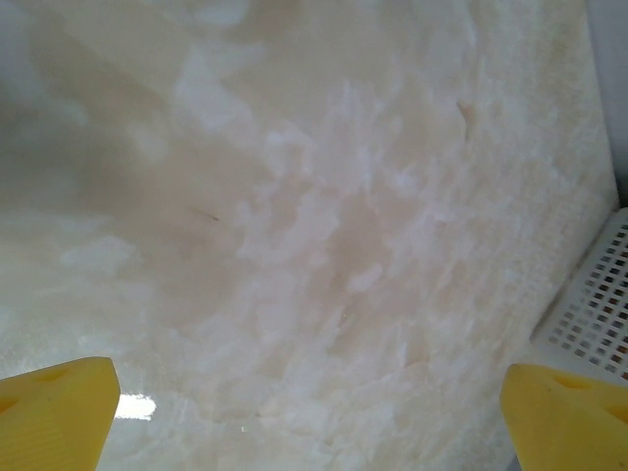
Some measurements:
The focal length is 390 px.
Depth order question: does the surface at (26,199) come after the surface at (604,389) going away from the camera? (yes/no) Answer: Yes.
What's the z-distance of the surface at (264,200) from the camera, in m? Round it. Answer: That's 0.16 m.
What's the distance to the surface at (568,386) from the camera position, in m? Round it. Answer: Maybe 0.08 m.
